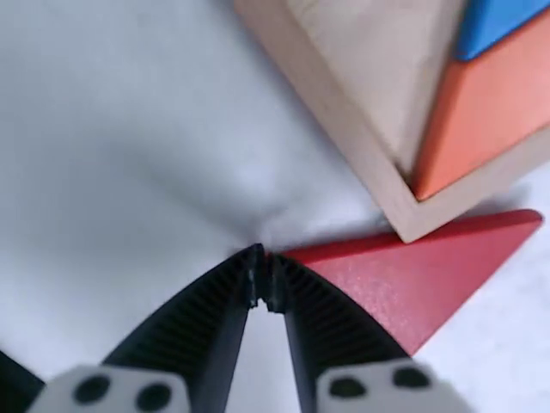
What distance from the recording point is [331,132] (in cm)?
10.8

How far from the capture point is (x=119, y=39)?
0.105 meters

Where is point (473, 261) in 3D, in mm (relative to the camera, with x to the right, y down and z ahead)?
(65, 19, 126)

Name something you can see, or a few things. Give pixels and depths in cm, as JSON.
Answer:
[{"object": "tray", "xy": [332, 104], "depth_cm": 10.5}, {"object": "red triangle", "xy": [403, 275], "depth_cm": 13.0}]

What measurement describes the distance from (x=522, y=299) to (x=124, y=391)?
0.453 feet

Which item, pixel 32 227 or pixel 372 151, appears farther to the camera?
pixel 32 227

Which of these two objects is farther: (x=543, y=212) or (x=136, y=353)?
(x=543, y=212)

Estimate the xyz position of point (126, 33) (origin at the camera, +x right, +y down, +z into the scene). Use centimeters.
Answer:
(-3.8, -4.4, 10.4)

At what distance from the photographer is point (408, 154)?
0.116 metres

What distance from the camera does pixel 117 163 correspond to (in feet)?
0.390

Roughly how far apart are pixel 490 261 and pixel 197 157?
99 millimetres

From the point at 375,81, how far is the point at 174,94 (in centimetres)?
5.6

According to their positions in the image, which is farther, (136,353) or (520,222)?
(520,222)

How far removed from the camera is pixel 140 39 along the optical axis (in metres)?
0.104

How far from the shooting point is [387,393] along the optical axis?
0.074 metres

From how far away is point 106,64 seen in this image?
0.352 ft

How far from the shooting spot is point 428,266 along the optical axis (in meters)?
0.128

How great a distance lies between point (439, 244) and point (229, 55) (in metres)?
0.086
